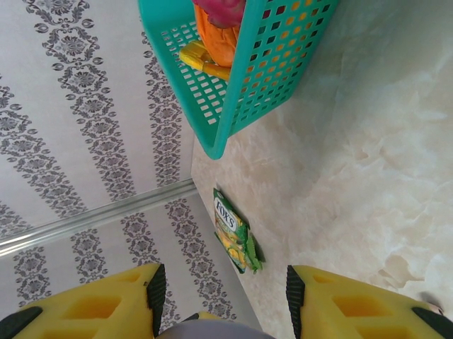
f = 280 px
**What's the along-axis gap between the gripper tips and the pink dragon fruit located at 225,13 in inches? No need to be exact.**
The approach depth from the fingertips to the pink dragon fruit located at 225,13 is about 7 inches.

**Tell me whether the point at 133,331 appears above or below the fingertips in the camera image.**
In the camera image, the point at 133,331 is below the fingertips.

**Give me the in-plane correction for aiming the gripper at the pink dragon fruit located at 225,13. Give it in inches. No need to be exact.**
In its own frame, the gripper should go toward the pink dragon fruit located at 225,13 by 0 inches to the left and 4 inches up.

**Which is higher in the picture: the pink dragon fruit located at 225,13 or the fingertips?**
The pink dragon fruit located at 225,13 is higher in the picture.

